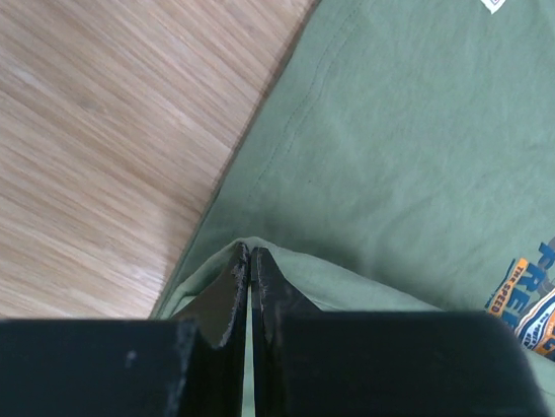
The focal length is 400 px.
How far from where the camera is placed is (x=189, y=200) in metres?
0.183

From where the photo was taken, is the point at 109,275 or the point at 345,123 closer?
the point at 109,275

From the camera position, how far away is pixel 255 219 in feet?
0.658

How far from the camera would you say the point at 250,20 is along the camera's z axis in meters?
0.172

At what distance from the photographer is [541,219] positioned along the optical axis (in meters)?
0.307

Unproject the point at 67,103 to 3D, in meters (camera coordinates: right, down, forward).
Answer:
(-0.082, -0.041, 0.150)

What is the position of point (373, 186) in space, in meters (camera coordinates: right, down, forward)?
(0.054, -0.013, 0.228)

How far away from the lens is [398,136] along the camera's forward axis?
0.226 m

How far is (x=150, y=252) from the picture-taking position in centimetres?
18.1

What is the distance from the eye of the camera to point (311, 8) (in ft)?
0.603

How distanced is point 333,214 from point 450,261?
106 mm

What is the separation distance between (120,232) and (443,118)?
0.189 meters

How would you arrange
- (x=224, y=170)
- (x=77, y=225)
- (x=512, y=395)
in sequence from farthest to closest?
(x=224, y=170), (x=77, y=225), (x=512, y=395)

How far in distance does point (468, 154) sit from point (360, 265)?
99 mm

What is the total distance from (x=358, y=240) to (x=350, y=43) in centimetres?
10.7

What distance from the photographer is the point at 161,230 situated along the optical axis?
0.181m

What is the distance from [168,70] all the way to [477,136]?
0.634 feet

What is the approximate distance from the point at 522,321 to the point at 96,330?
38.0cm

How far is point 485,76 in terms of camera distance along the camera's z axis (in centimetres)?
24.2

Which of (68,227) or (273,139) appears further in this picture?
(273,139)

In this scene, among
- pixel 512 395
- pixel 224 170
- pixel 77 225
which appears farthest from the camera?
pixel 224 170

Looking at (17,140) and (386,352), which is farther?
(17,140)

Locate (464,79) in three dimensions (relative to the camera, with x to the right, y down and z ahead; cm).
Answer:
(10.9, -7.5, 23.5)
